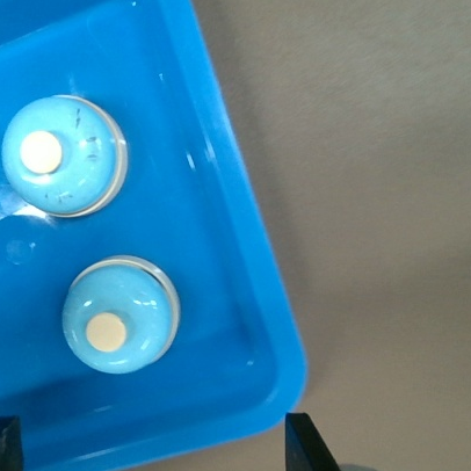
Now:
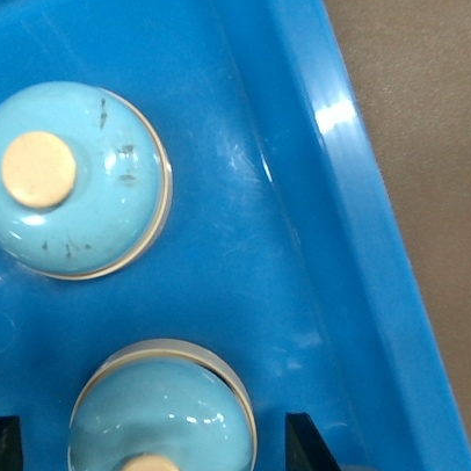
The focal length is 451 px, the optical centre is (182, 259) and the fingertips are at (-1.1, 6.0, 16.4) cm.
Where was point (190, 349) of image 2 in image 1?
[138, 261]
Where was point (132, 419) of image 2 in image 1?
[98, 297]
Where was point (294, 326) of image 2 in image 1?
[204, 251]
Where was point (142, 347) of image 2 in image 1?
[109, 258]
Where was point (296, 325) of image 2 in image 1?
[205, 250]
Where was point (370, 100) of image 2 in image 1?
[254, 102]
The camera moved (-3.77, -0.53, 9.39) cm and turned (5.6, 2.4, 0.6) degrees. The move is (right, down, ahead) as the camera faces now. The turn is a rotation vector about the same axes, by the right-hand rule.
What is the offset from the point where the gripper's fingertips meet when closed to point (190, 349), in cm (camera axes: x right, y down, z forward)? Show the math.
Match in image 1: (138, 261)
Lens distortion: small
Corrected for the turn = (138, 261) rotated by (-5.6, -2.4, -0.6) degrees = (119, 306)
Shift in x = 119 − 190 = -71 px
Pixels from centre = 119 − 182 = -63 px
Depth = (focal length × move right − pixels from centre × move ahead) / shift = (451 × (-3.77) − (-63) × 9.39) / (-71) = (-1700.27 − (-591.57)) / (-71) = -1108.7 / (-71) = 15.6 cm
Right of the camera = (x − centre x) × depth / focal length = (190 − 182) × 15.6 / 451 = 0.3 cm
Down from the camera = (y − centre y) × depth / focal length = (349 − 259) × 15.6 / 451 = 3.1 cm
Offset = (right, down, depth) − fingertips = (0.3, 3.1, 15.6) − (-1.1, 6.0, 16.4) = (1.4, -2.9, -0.8) cm
Would closing now pinch that exact spot? no
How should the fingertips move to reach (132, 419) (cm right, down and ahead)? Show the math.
Match in image 1: (98, 297)
Lens distortion: small
Corrected for the turn = (98, 297) rotated by (-5.6, -2.4, -0.6) degrees = (78, 343)
Shift in y = 343 − 419 = -76 px
Pixels from centre = 343 − 259 = 84 px
Depth = (focal length × move down − pixels from centre × move ahead) / shift = (451 × (-0.53) − 84 × 9.39) / (-76) = (-239.03 − 788.76) / (-76) = -1027.79 / (-76) = 13.5 cm
Right of the camera = (x − centre x) × depth / focal length = (132 − 182) × 13.5 / 451 = -1.5 cm
Down from the camera = (y − centre y) × depth / focal length = (419 − 259) × 13.5 / 451 = 4.8 cm
Offset = (right, down, depth) − fingertips = (-1.5, 4.8, 13.5) − (-1.1, 6.0, 16.4) = (-0.4, -1.2, -2.9) cm
Would closing now pinch that exact spot? maybe
